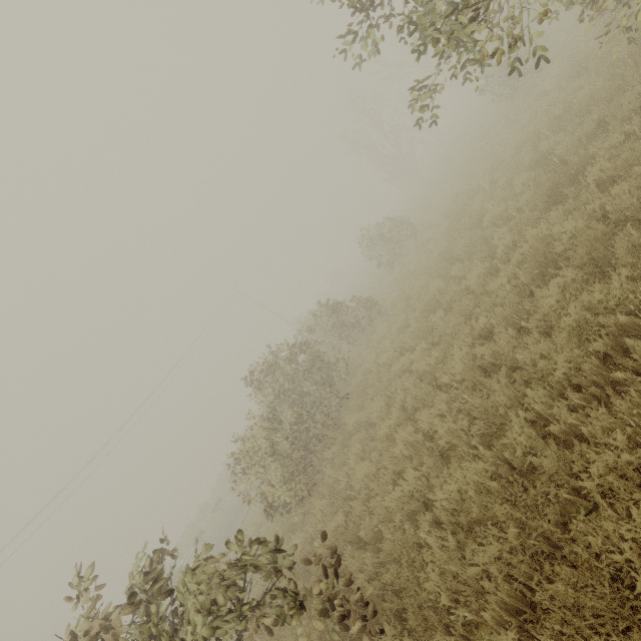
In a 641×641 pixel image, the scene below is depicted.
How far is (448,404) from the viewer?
18.1ft

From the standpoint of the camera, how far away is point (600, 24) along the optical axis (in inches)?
362

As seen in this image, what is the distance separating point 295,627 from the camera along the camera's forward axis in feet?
18.1

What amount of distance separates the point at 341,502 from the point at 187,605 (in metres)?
4.01

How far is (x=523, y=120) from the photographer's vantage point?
37.2 ft

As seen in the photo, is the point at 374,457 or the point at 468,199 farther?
the point at 468,199

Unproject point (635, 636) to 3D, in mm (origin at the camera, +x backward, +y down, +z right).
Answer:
(-2170, 2139, 2133)

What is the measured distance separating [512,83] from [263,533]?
2058cm

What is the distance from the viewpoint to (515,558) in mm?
2881

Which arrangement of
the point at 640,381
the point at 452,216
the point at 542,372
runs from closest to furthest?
the point at 640,381 → the point at 542,372 → the point at 452,216

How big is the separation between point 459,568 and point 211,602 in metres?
2.78

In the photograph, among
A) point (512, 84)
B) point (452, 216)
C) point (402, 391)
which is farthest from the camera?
point (512, 84)

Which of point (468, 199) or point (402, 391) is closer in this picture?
point (402, 391)

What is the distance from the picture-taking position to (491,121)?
16531 millimetres

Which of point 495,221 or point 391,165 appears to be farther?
point 391,165

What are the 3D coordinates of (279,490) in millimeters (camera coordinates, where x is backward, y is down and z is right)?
(-8281, 4386, -1048)

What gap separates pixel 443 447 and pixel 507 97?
55.1ft

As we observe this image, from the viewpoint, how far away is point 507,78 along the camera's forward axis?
47.0ft

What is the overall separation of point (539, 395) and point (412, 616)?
111 inches

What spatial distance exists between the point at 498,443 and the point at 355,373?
8.54 m

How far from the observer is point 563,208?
5812 mm

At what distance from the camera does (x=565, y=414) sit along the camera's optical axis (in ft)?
11.5

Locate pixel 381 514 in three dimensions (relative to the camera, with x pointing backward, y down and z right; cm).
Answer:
(-562, 340, 106)
